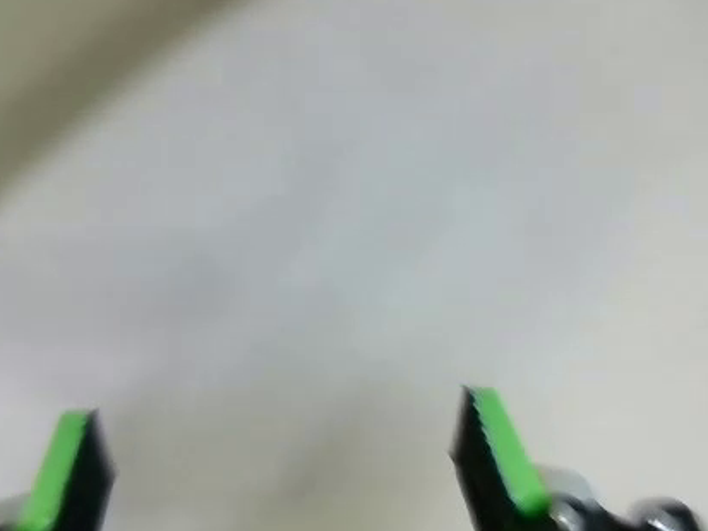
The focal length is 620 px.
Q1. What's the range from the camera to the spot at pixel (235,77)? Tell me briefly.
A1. The spot at pixel (235,77) sits 25.7 centimetres from the camera.

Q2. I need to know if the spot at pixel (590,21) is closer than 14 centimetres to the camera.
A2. No.

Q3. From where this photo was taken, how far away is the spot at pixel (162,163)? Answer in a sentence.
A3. The distance from the camera to the spot at pixel (162,163) comes out to 25.3 centimetres.

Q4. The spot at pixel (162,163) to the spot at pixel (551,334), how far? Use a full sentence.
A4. A straight line from the spot at pixel (162,163) to the spot at pixel (551,334) would be 18.6 centimetres long.

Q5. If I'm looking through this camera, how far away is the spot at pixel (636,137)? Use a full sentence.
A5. The spot at pixel (636,137) appears at a camera distance of 27.7 centimetres.

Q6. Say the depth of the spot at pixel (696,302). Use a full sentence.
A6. In this image, the depth of the spot at pixel (696,302) is roughly 28.0 centimetres.

